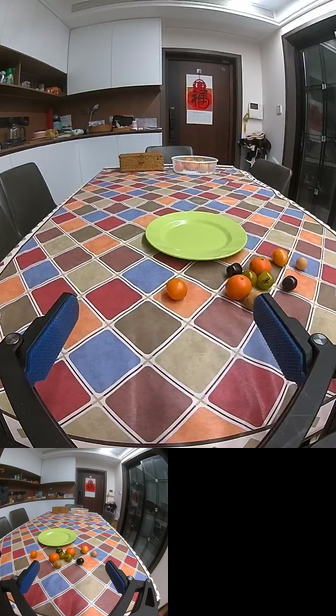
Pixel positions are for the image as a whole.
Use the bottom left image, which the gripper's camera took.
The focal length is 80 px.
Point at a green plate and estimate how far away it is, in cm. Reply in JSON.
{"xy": [57, 536], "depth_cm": 47.2}
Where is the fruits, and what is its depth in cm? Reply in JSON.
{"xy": [62, 555], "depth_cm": 30.1}
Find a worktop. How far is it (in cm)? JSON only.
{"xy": [84, 583], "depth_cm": 21.0}
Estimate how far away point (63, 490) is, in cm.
215.4
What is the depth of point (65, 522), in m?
0.758
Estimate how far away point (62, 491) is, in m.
2.168
